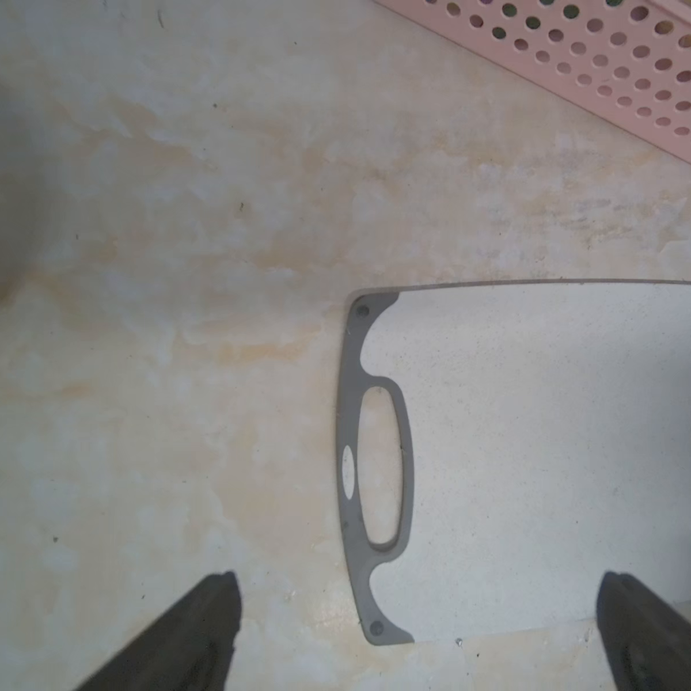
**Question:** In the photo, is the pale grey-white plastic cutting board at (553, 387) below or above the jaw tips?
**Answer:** above

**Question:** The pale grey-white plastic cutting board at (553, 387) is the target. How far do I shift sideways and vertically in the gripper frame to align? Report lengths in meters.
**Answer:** 0.099 right, 0.043 down

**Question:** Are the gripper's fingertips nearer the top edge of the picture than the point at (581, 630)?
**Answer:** yes

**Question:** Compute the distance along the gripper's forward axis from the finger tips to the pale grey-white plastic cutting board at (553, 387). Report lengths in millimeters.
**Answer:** 153

